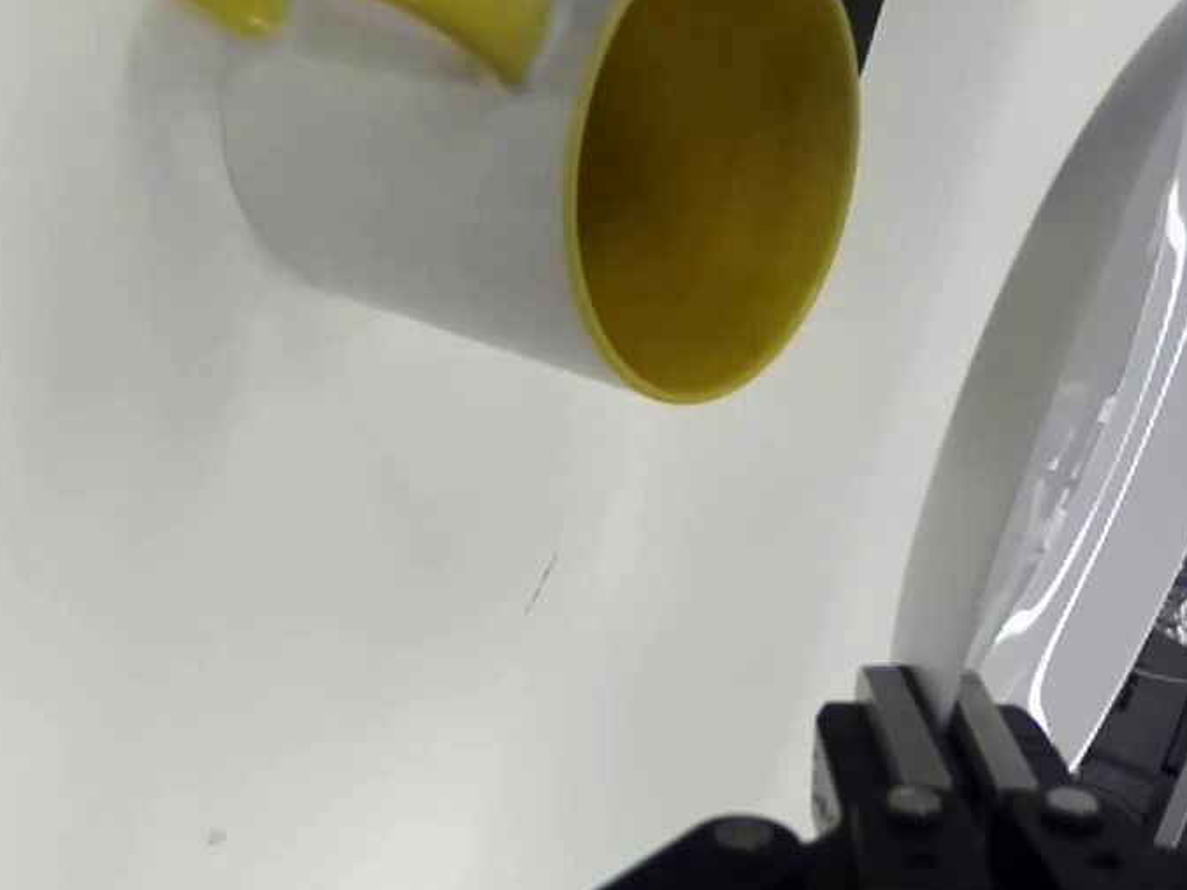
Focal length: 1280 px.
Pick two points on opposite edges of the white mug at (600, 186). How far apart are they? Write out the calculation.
Real size ≈ 12.2 cm
Edge pixels: (234, 186), (850, 186)
Apparent size = 850 - 234 = 616 px
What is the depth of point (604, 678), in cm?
41.1
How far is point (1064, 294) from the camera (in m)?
0.162
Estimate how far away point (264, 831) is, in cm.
31.7
